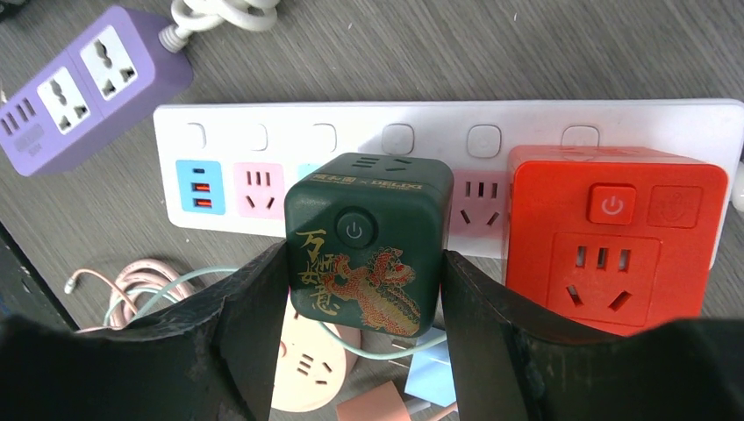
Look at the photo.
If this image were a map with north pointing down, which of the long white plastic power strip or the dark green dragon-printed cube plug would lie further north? the dark green dragon-printed cube plug
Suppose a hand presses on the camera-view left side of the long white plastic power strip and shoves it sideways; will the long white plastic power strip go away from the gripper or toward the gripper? away from the gripper
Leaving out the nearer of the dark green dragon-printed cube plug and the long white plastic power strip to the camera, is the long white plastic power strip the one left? yes
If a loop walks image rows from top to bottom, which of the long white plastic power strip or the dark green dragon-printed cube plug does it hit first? the long white plastic power strip
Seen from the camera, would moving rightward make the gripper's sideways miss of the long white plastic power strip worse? no
